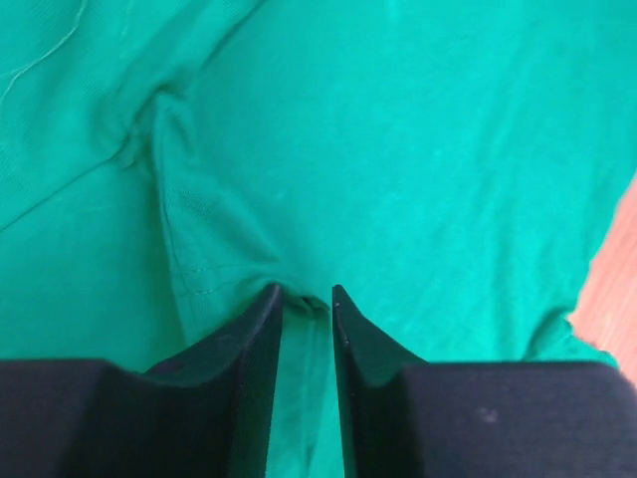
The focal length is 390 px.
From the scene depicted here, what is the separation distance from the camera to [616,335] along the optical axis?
0.939ft

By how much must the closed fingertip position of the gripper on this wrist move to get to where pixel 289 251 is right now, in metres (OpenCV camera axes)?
(-0.007, -0.013, 0.011)

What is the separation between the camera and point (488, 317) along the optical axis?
0.220 metres

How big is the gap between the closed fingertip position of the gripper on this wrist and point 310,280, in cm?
1.6

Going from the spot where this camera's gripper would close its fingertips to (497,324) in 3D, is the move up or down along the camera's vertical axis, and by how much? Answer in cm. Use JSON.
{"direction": "down", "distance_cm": 3.0}

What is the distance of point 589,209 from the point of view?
0.247 m

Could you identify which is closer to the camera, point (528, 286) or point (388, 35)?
point (388, 35)

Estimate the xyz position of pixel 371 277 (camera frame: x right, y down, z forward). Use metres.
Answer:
(0.023, 0.015, 0.180)

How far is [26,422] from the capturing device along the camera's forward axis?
31 millimetres

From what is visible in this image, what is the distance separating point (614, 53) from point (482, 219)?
0.467 ft

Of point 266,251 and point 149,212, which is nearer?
point 149,212

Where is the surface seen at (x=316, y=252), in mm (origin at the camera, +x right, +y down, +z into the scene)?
(-2, 3, 165)

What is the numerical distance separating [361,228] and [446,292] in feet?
0.209

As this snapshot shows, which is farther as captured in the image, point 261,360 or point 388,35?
point 388,35

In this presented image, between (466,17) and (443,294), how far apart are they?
135mm

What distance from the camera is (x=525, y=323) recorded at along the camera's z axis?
0.234 metres

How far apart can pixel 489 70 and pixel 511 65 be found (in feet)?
0.054

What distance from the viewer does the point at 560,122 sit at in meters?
0.223

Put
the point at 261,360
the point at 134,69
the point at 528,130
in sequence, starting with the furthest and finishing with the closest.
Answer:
the point at 528,130
the point at 134,69
the point at 261,360

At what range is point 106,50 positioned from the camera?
12.2cm

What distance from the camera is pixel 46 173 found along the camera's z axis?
0.119 meters

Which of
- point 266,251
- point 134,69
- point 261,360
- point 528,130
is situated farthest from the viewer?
point 528,130

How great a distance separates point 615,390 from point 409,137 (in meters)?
0.160

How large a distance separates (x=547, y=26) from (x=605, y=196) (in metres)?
0.117

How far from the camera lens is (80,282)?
0.128 metres

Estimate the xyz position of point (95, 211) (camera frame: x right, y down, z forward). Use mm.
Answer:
(-75, -11, 127)

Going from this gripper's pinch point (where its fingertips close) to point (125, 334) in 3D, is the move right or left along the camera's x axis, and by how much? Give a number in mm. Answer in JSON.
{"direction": "left", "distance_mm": 63}
